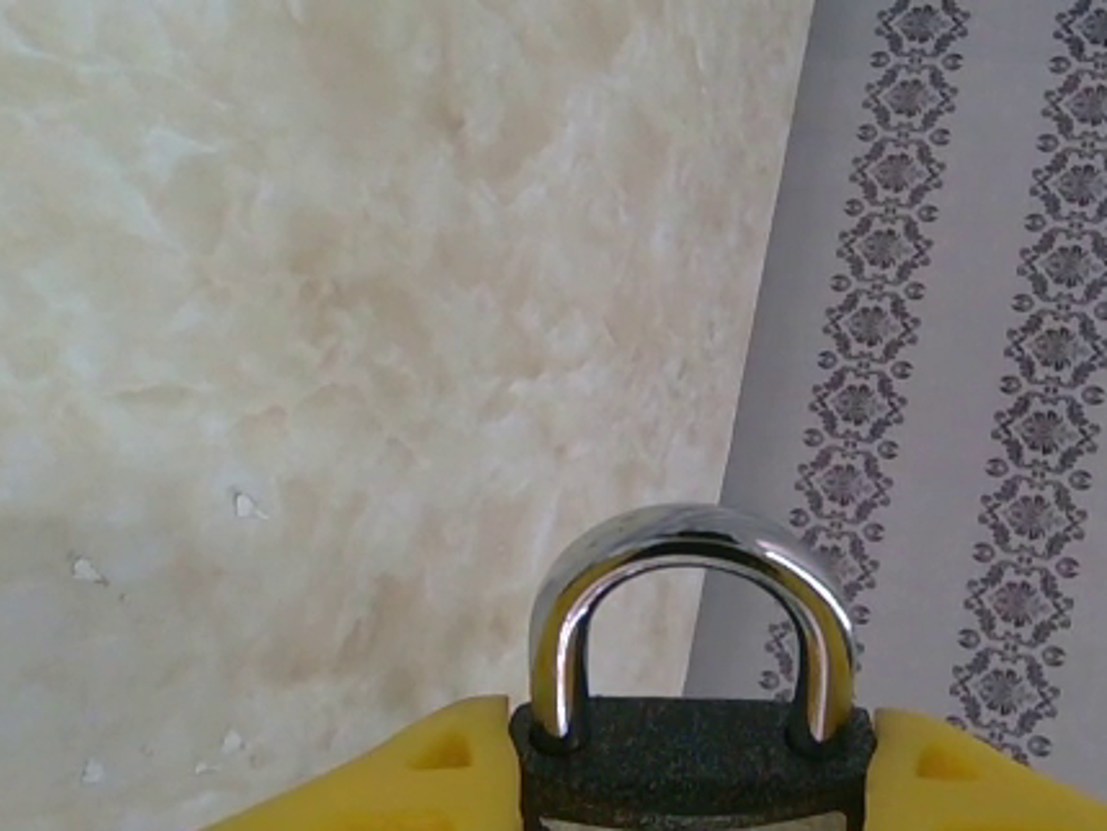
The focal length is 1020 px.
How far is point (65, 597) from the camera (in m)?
0.245
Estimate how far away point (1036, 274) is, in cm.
72.2
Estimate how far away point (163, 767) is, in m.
0.281
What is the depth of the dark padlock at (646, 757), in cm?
8.5
